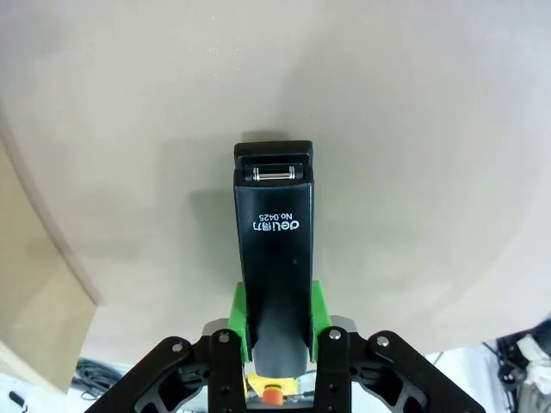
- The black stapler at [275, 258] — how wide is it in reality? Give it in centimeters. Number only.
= 2.7
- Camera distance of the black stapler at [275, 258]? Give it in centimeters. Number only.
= 11.5
